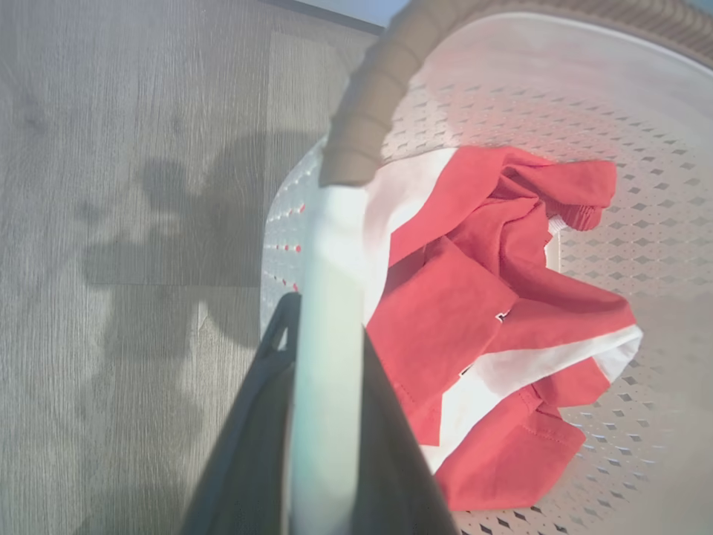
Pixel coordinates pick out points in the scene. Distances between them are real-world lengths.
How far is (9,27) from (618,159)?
21.34 inches

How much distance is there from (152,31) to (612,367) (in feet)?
1.649

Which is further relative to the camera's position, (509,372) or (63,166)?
(63,166)

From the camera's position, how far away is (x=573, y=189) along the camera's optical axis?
0.744ft

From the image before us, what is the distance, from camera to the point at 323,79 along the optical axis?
45.7 centimetres

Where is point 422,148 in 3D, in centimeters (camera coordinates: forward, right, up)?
(18.6, 3.3, 6.0)

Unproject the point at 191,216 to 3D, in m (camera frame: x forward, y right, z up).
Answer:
(0.395, -0.185, 0.057)

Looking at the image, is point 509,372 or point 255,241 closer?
point 509,372

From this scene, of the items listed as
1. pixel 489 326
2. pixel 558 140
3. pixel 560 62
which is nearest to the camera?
pixel 560 62

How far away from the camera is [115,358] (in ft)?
1.209

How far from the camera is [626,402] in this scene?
25.4cm

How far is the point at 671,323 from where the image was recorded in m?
0.243

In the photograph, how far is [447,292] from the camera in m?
0.181

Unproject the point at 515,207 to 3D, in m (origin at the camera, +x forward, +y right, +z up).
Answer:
(0.204, 0.086, 0.033)

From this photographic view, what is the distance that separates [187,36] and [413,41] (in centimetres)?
42.3

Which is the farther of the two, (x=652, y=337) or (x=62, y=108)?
(x=62, y=108)

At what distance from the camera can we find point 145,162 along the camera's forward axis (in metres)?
0.374

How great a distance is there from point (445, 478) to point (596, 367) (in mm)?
96

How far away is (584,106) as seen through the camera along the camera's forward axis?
0.169 meters

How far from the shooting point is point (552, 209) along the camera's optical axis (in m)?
0.241

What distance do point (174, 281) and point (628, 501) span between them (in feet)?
1.369

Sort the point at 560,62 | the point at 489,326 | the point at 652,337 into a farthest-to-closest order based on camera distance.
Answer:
1. the point at 652,337
2. the point at 489,326
3. the point at 560,62

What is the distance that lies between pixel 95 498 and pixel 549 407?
447 mm
